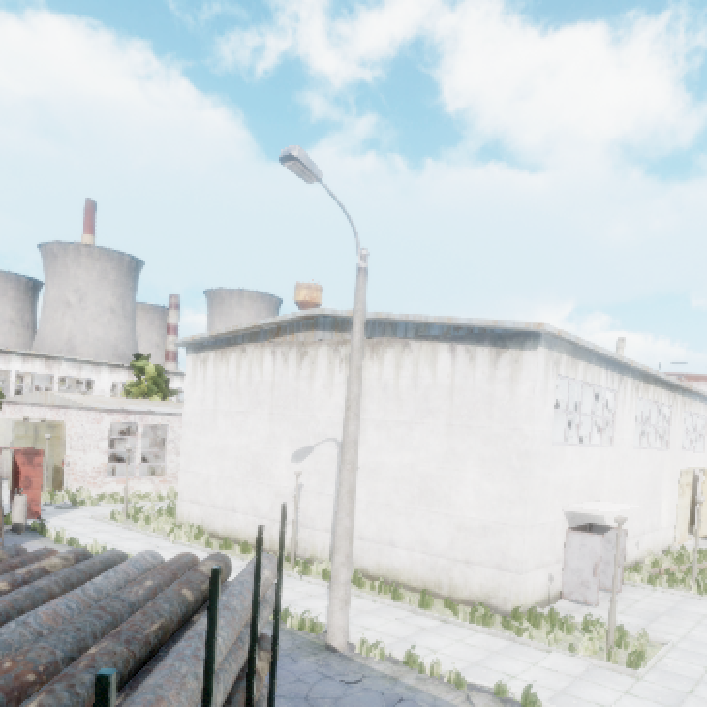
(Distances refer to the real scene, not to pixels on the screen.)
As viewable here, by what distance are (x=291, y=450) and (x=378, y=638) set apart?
31.8 ft

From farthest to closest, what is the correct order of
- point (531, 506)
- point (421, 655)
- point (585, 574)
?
point (585, 574) > point (531, 506) > point (421, 655)

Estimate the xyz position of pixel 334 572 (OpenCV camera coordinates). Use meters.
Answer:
(-0.42, 4.90, 13.27)

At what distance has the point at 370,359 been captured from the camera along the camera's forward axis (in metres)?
20.8

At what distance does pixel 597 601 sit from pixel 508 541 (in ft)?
12.9

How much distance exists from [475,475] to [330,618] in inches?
255

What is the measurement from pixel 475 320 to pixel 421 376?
2721 mm

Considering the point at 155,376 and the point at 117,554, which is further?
the point at 155,376

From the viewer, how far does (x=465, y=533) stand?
17.5 metres

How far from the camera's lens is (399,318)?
19.5 m

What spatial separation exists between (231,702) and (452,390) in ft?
47.2

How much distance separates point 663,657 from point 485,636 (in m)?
4.28

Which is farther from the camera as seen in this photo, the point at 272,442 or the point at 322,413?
the point at 272,442

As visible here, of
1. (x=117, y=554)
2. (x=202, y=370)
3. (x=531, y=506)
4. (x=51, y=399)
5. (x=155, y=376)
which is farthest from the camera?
(x=155, y=376)

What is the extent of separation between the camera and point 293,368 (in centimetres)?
2324

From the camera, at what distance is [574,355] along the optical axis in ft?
61.8

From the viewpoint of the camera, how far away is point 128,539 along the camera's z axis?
24.0 metres

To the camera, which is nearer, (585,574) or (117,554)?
(117,554)

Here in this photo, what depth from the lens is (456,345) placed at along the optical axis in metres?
18.7

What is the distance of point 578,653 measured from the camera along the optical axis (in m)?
13.6

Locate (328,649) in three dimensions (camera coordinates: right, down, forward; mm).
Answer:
(-557, 6640, 13087)

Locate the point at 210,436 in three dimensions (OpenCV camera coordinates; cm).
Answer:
(-589, 361, 2602)

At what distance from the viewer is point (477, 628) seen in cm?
1489
